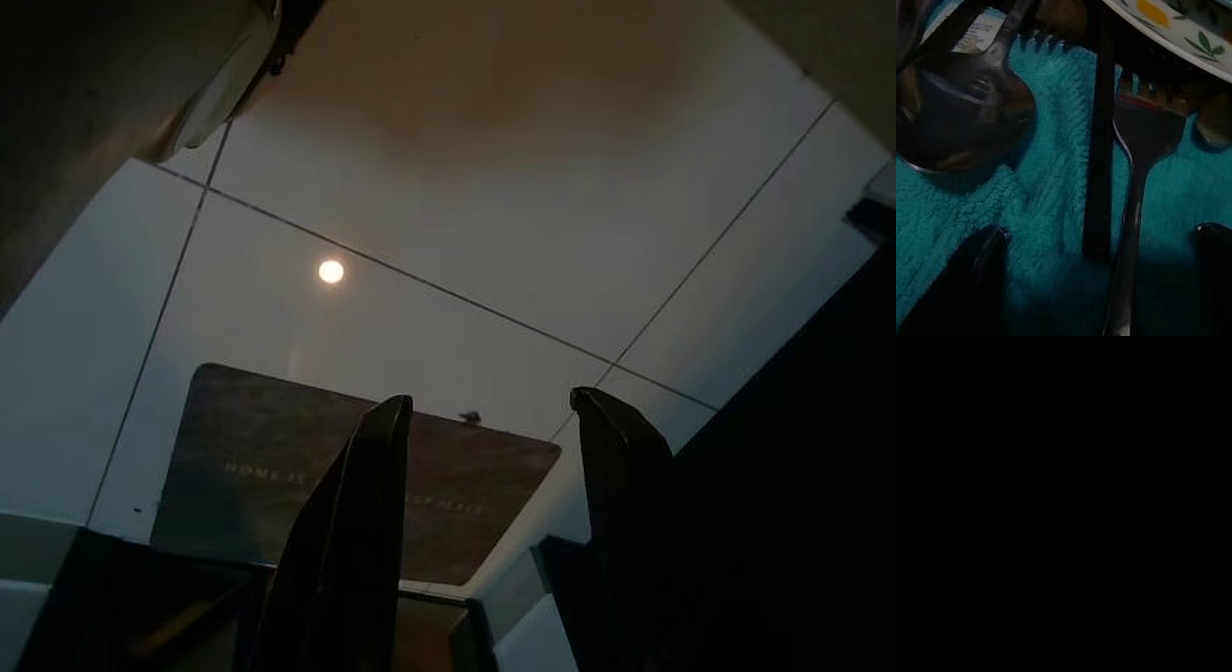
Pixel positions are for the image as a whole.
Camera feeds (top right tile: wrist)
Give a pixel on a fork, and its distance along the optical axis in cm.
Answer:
(1137, 173), 12.2 cm

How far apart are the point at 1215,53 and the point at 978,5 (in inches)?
3.28

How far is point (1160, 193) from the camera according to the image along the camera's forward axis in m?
0.120

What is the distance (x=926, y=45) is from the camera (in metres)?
0.142

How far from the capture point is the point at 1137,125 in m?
0.130

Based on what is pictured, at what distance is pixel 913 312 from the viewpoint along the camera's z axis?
77mm

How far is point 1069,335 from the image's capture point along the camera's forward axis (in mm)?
96

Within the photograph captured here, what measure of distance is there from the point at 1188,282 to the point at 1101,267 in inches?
0.87

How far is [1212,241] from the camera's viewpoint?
10.5 centimetres

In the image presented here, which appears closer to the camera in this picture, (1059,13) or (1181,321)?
(1181,321)

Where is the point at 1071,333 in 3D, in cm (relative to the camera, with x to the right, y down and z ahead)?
(0.2, 3.8, 9.6)

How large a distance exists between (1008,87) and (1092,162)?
0.033m

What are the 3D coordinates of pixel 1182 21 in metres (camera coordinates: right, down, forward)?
(0.040, -0.049, 0.146)

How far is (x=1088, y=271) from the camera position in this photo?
104 mm

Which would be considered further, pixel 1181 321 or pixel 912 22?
pixel 912 22

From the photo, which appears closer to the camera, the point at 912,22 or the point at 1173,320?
the point at 1173,320

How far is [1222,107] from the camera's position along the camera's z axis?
142 mm

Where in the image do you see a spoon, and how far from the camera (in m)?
(957, 115), 0.114 m

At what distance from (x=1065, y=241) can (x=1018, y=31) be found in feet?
0.258
